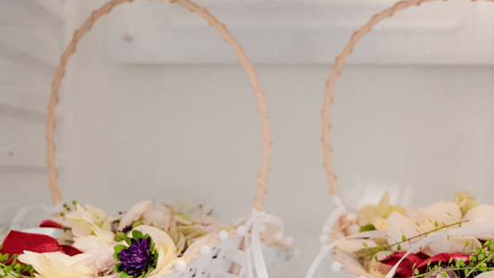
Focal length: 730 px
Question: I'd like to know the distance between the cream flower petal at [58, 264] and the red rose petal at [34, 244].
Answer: Straight line: 3.8 cm.

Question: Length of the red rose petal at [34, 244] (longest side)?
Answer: Best guess, 5.4 cm.

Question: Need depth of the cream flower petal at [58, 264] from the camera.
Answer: The cream flower petal at [58, 264] sits about 47.7 cm away.

